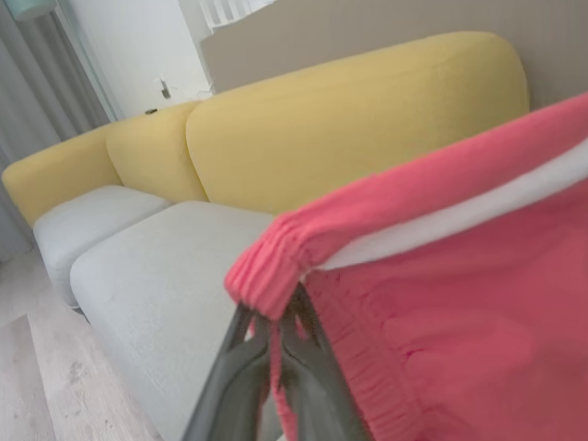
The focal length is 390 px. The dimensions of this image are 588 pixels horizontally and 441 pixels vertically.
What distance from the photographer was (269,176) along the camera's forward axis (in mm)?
1180

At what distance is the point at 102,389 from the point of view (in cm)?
116.4

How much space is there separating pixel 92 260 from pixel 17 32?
2540 mm

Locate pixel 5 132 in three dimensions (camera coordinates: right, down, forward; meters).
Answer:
(-2.101, -0.646, 2.775)

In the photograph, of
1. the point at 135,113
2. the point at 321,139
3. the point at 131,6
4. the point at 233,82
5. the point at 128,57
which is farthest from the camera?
the point at 135,113

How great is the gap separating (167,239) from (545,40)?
1.02 metres

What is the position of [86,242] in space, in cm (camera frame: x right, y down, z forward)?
(-79.9, 8.4, 146.4)

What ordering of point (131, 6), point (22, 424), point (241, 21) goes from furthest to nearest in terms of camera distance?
point (131, 6)
point (241, 21)
point (22, 424)

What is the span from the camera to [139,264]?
1.05 meters

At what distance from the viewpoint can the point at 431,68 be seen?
0.72 m

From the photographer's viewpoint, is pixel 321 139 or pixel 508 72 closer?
pixel 508 72

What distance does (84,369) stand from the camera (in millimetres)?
1288

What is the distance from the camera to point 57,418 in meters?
1.09

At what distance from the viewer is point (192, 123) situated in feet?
4.86

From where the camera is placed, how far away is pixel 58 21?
2949 millimetres

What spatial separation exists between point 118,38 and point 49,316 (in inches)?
63.45

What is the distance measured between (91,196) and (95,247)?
99.5 cm

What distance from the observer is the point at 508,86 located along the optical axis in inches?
30.77

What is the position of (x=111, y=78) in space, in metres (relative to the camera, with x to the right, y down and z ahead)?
(-1.246, -0.968, 2.705)

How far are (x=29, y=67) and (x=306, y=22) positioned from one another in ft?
8.54

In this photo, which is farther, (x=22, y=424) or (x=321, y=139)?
(x=22, y=424)

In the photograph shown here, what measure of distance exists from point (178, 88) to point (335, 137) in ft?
4.60

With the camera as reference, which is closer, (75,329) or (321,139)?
(321,139)
